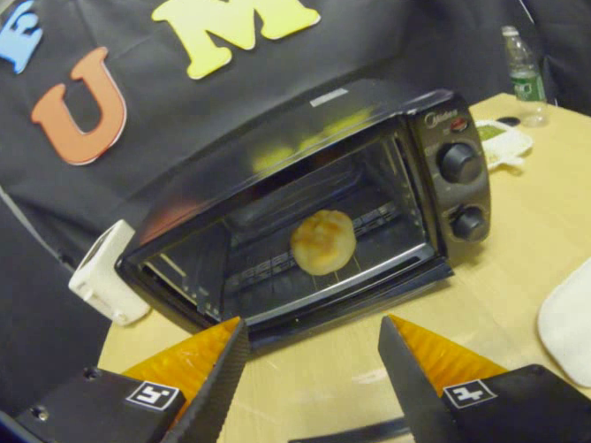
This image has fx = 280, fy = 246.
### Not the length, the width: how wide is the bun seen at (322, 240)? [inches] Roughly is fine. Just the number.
3

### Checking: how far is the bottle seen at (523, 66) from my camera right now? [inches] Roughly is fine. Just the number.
13

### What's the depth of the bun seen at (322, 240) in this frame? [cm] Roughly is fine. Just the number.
33

